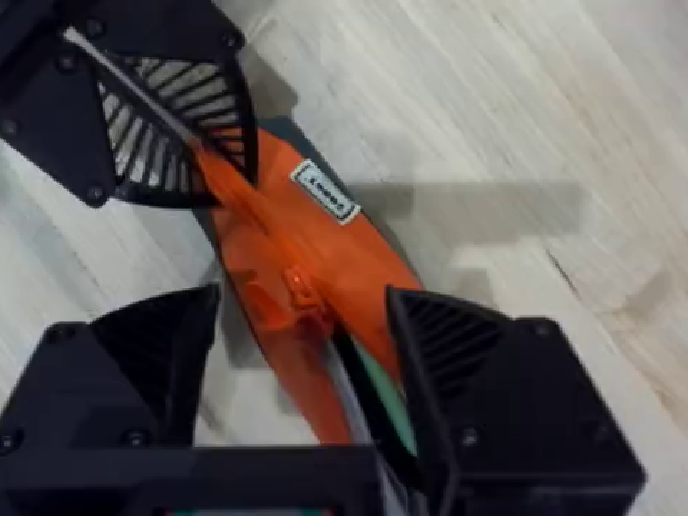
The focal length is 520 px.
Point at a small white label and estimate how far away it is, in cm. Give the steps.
Position in the image: (308, 177)
Edge pixels: (298, 166), (353, 218)
Size in the image = √((353 - 298)² + (218 - 166)²) = 76 px
True size ≈ 3.7 cm
Distance from the camera = focal length · true size / size in the image = 520 · 3.7 / 76 = 25.3 cm
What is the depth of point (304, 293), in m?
0.208
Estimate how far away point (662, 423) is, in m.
0.304
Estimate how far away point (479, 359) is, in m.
0.133
